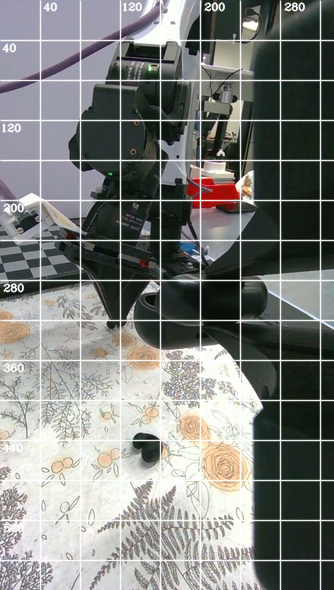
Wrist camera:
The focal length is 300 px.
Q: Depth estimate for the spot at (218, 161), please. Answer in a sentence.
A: The z-distance from the camera to the spot at (218, 161) is 152.3 centimeters.
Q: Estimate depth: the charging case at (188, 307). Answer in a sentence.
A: The z-distance from the camera to the charging case at (188, 307) is 12.4 centimeters.
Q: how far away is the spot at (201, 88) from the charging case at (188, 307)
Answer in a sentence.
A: The distance of the charging case at (188, 307) from the spot at (201, 88) is about 107.5 centimeters.
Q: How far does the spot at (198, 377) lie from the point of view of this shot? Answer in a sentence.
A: The estimated depth of the spot at (198, 377) from the camera is 33.2 centimeters.
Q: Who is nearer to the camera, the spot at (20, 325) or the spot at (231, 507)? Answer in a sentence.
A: Comparing the spot at (20, 325) with the spot at (231, 507), the nearer to the camera is the spot at (231, 507).
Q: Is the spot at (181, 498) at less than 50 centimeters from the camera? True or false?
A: True
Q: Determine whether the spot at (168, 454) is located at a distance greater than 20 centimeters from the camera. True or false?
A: True
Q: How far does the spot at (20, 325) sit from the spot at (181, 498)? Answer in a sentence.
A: The estimated distance from the spot at (20, 325) to the spot at (181, 498) is 28.4 centimeters.
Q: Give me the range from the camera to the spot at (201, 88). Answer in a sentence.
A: By my estimate, the spot at (201, 88) is 95.8 centimeters from the camera.
